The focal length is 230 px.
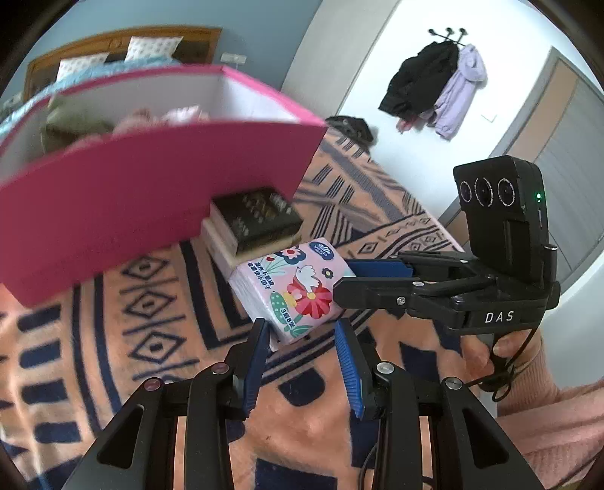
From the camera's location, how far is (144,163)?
0.326 ft

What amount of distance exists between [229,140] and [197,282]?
106 millimetres

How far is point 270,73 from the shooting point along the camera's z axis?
1.717m

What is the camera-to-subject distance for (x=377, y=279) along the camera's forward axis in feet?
0.427

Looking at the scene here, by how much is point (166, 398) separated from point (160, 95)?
358mm

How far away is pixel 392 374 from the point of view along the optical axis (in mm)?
72

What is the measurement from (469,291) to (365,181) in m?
0.320

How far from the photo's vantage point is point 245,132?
0.133 m

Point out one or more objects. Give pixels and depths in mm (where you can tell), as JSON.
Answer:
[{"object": "dark book", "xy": [257, 218], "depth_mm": 166}, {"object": "wooden headboard", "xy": [121, 41]}, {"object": "pink tissue pack", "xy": [294, 286], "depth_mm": 132}, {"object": "open magenta box", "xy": [143, 188], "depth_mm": 113}, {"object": "pink sleeve", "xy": [547, 406]}, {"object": "patterned blanket", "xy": [151, 339], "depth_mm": 126}]

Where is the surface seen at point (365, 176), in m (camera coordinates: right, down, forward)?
(0.118, -0.168, 0.403)

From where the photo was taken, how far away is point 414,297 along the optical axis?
115 mm

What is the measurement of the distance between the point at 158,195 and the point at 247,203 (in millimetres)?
69

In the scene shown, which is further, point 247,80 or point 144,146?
point 247,80

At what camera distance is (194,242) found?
0.183m

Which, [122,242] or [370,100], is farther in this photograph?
[370,100]

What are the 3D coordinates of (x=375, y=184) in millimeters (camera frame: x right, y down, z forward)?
(133, -151, 397)

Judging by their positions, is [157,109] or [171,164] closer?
[171,164]

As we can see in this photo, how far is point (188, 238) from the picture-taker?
181mm
